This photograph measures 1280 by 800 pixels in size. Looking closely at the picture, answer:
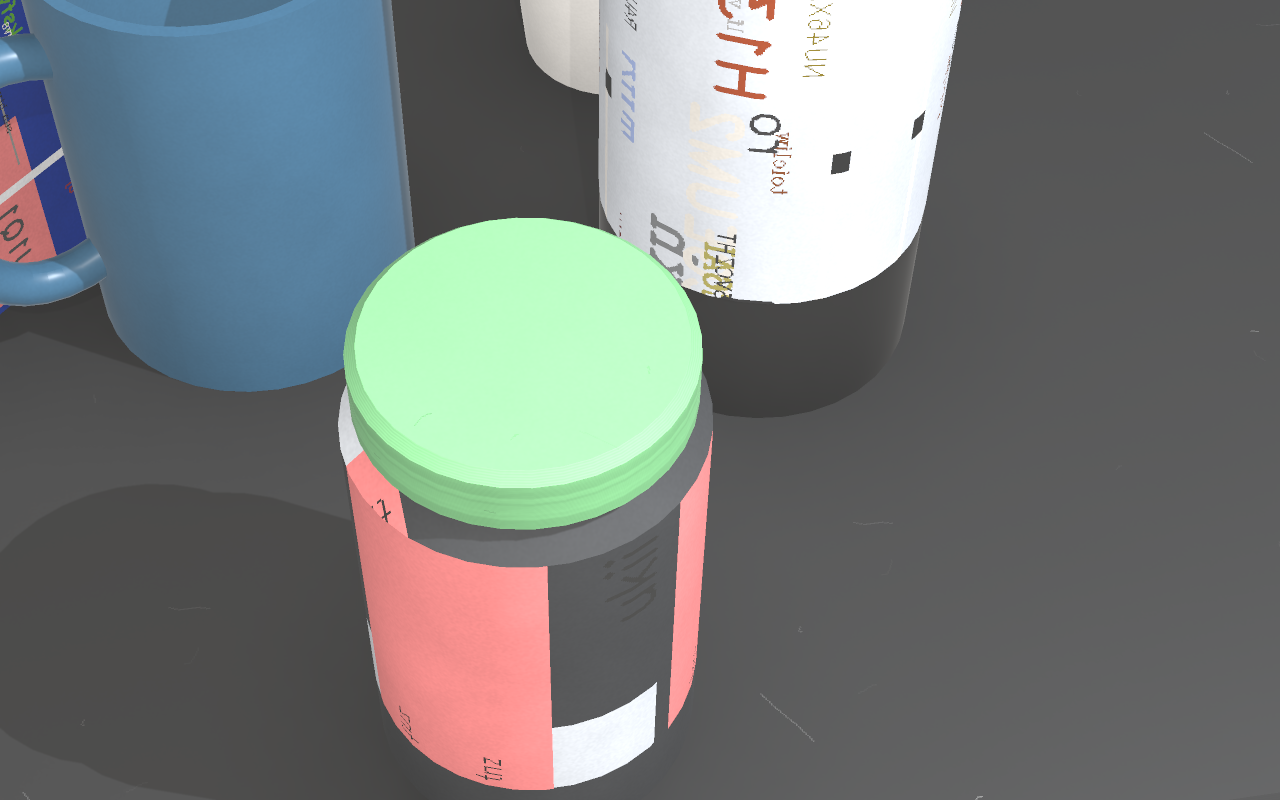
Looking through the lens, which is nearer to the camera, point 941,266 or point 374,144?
point 374,144

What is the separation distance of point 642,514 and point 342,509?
142 mm

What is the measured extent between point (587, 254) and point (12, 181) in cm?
19.0

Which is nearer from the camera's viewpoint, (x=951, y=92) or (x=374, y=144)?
(x=374, y=144)

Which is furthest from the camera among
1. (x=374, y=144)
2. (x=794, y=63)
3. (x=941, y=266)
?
(x=941, y=266)

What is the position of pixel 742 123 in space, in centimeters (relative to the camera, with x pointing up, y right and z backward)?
(5.6, 2.1, -40.6)

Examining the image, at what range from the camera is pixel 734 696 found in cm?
42.9

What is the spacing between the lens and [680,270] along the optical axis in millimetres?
446

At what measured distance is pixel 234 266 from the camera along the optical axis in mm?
447

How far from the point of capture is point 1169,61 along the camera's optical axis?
56.1 cm

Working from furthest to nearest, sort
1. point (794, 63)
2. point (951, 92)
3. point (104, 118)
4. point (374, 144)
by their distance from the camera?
point (951, 92) > point (374, 144) > point (104, 118) > point (794, 63)

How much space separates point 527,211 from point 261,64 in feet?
0.408

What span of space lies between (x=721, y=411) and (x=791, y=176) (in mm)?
79

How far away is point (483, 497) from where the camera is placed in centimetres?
31.9

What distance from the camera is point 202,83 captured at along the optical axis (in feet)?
1.331

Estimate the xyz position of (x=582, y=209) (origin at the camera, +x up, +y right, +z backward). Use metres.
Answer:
(0.049, -0.015, -0.520)

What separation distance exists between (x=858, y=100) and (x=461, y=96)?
0.172 m

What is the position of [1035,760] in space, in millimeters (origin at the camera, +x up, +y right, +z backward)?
(-75, 82, -420)

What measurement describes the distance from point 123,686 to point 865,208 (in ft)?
0.614

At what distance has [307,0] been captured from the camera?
404 mm

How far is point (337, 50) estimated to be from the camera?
41.7 centimetres

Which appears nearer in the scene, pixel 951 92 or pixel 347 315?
pixel 347 315

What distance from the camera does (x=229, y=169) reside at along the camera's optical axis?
42.4cm
